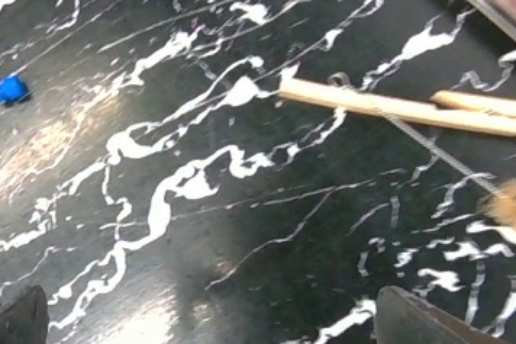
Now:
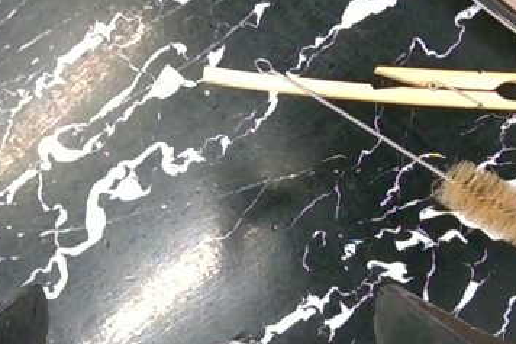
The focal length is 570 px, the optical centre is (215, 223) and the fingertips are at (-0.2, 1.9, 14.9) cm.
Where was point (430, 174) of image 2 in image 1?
[481, 190]
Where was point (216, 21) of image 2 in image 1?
[292, 41]
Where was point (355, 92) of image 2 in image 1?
[417, 111]
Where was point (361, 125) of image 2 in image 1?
[420, 142]
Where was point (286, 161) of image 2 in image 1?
[348, 172]
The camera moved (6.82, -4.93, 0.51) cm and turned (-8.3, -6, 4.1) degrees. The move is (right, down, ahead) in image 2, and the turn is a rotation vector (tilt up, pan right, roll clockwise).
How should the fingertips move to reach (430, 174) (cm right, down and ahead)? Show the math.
In image 1: (481, 190)
Lens distortion: small
Without the rotation = (481, 190) rotated by (8.3, 6, -4.1) degrees = (558, 78)
Parallax in x = 558 - 430 = 128 px
Pixels from centre = 558 - 215 = 343 px
Depth = (focal length * move right - pixels from centre * move ahead) / parallax = (570 * 6.82 - 343 * 0.51) / 128 = (3887.4 - 174.93) / 128 = 3712.47 / 128 = 29.0 cm
Right of the camera = (x - centre x) * depth / focal length = (430 - 215) * 29.0 / 570 = 10.9 cm
Down from the camera = (y - centre y) * depth / focal length = (174 - 223) * 29.0 / 570 = -2.5 cm
From the fingertips = (right, down, depth) - fingertips = (10.9, -2.5, 29.0) - (-0.2, 1.9, 14.9) = (11.1, -4.4, 14.1) cm
Between the fingers? no
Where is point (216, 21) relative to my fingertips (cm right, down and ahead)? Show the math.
In image 1: (292, 41)
Lens distortion: small
Without the rotation = (292, 41) rotated by (8.3, 6, -4.1) degrees = (343, -68)
Parallax in x = 343 - 216 = 127 px
Pixels from centre = 343 - 215 = 128 px
Depth = (focal length * move right - pixels from centre * move ahead) / parallax = (570 * 6.82 - 128 * 0.51) / 127 = (3887.4 - 65.28) / 127 = 3822.12 / 127 = 30.1 cm
Right of the camera = (x - centre x) * depth / focal length = (216 - 215) * 30.1 / 570 = 0.1 cm
Down from the camera = (y - centre y) * depth / focal length = (21 - 223) * 30.1 / 570 = -10.7 cm
From the fingertips = (right, down, depth) - fingertips = (0.1, -10.7, 30.1) - (-0.2, 1.9, 14.9) = (0.3, -12.6, 15.2) cm
Between the fingers? no
